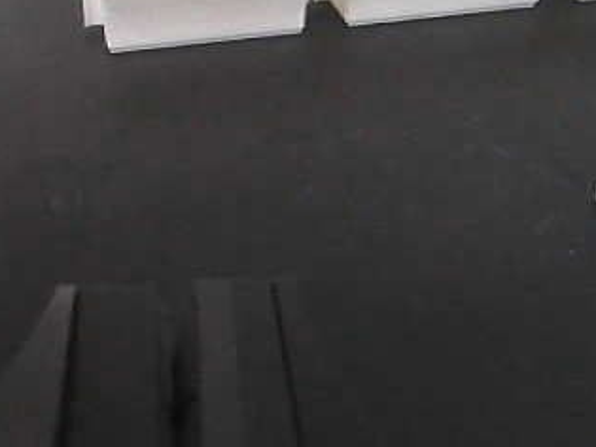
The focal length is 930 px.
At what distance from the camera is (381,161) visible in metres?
0.48

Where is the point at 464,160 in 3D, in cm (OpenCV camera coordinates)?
(8.3, -3.3, 48.4)

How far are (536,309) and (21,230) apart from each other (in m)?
0.23

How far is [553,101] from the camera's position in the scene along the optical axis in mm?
536

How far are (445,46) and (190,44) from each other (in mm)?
162

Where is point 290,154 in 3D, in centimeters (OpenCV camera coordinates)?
(-0.4, -3.6, 48.6)

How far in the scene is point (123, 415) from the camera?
3.54 inches

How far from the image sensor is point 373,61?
0.58 m

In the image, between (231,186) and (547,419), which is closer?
(547,419)

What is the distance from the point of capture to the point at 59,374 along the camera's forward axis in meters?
0.09

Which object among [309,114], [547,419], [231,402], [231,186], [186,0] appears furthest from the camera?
[186,0]

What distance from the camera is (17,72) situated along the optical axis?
1.857 feet

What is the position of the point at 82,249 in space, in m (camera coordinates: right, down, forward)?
(-0.097, 0.012, 0.417)

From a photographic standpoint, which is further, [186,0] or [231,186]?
[186,0]

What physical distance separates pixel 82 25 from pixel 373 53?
0.20m

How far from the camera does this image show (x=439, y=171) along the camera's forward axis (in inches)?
18.65

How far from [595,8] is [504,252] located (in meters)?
0.29

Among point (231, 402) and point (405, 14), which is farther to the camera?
point (405, 14)

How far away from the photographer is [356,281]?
1.323 ft

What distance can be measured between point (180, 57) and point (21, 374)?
1.661 ft

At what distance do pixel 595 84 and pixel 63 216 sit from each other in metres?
0.31

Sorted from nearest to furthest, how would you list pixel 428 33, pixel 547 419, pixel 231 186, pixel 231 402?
pixel 231 402 → pixel 547 419 → pixel 231 186 → pixel 428 33

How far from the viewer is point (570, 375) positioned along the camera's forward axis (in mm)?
362
